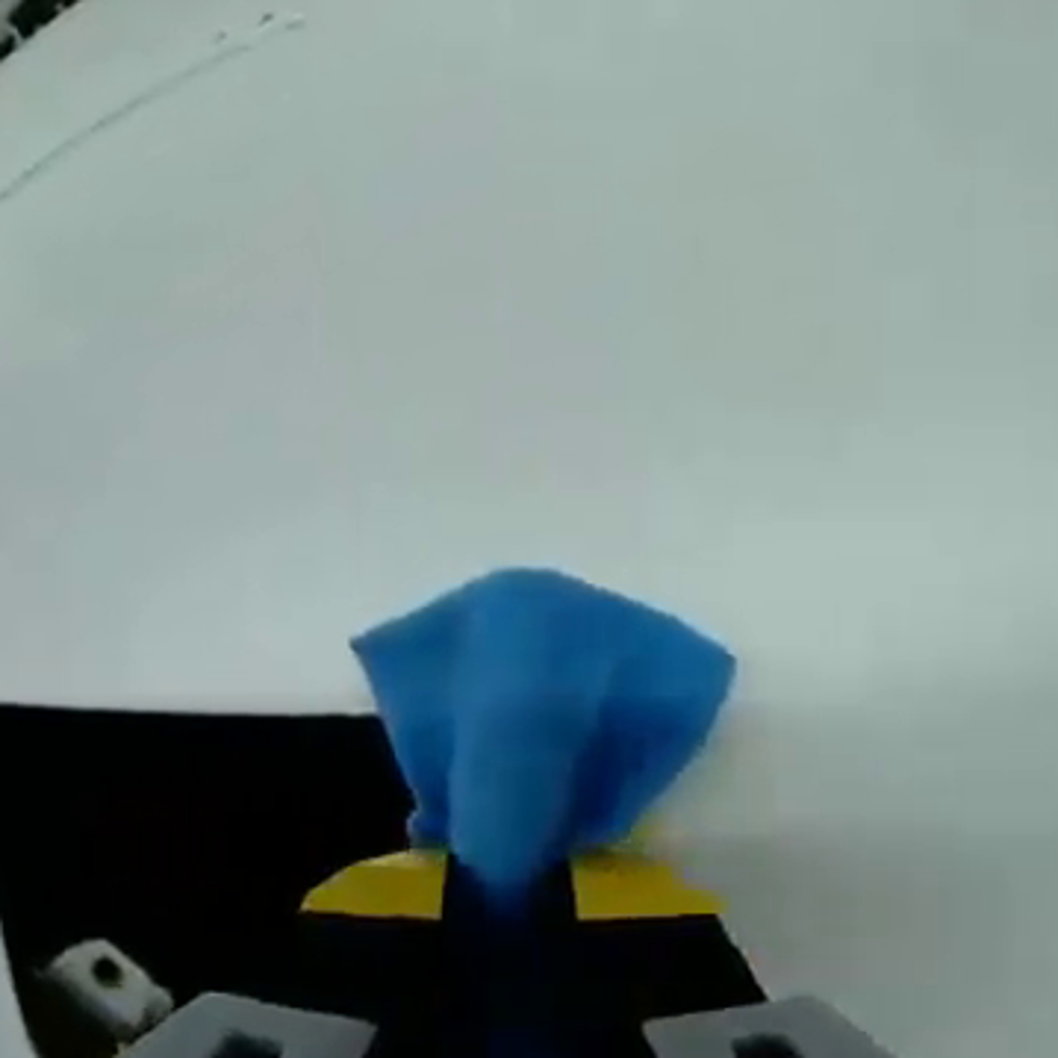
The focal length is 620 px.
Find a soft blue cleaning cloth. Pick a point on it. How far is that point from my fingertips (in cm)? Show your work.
Where the fingertips would meet: at (529, 827), depth ≈ 12.8 cm
Soft blue cleaning cloth: at (543, 699), depth ≈ 10.1 cm
Ahead = object depth - fingertip depth = 10.1 - 12.8 = -2.7 cm
Right of the fingertips ≈ 0.0 cm
Down from the fingertips ≈ -3.5 cm
Total distance = √(ahead² + right² + down²) = √((-2.7)² + 0.0² + (-3.5)²) = 4.4 cm
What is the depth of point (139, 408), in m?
0.187
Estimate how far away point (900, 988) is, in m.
0.101
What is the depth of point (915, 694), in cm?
11.7
